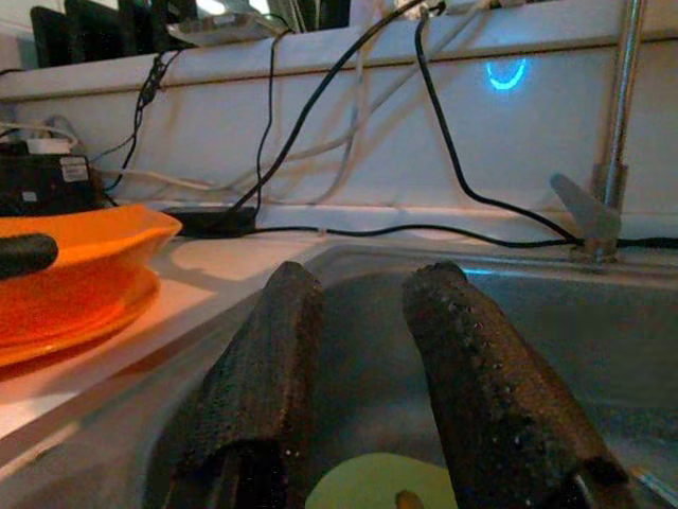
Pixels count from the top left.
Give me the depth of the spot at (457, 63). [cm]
~44.3 cm

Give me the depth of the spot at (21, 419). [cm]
~19.4 cm

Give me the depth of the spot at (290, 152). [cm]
~53.0 cm

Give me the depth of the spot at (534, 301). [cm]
~38.4 cm

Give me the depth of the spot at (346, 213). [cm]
~52.8 cm

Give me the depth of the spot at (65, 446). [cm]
~17.5 cm

